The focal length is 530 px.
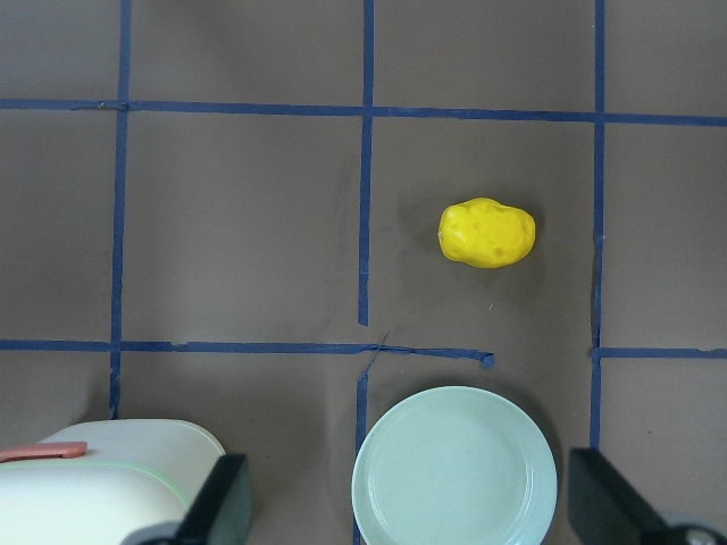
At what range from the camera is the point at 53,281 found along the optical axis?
1.653 feet

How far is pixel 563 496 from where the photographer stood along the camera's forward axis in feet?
1.69

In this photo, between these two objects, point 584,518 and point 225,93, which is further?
point 225,93

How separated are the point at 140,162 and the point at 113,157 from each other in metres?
0.03

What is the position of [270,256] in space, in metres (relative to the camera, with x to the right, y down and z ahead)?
(-0.096, -0.012, 0.506)

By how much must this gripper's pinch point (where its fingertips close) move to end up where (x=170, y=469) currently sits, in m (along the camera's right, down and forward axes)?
(-0.156, 0.086, 0.221)

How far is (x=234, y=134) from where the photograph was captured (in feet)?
1.65

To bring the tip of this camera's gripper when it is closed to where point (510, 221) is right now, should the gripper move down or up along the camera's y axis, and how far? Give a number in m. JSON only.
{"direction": "up", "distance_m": 0.101}

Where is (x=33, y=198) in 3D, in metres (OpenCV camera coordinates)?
(-0.323, -0.068, 0.502)

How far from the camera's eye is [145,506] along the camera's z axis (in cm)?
34.3

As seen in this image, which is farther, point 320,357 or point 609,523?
point 320,357

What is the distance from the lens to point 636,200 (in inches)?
20.33

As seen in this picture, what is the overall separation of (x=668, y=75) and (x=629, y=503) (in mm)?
526

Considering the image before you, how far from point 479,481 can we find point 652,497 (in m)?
0.18

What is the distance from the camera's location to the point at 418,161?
0.51 metres

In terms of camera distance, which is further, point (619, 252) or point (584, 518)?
point (619, 252)

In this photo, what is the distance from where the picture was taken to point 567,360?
0.51 meters

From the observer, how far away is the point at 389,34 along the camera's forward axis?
50.8 cm

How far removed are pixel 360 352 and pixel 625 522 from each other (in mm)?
400

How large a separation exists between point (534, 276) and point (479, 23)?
0.830ft

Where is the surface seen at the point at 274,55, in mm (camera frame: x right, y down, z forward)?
(-92, -206, 505)

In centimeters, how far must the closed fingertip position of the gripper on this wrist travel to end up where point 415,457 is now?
36.6

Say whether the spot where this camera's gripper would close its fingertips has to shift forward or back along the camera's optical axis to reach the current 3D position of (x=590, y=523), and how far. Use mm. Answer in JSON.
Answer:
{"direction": "back", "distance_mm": 27}

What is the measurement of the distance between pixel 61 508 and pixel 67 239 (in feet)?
0.87

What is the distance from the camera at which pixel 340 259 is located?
1.666 ft
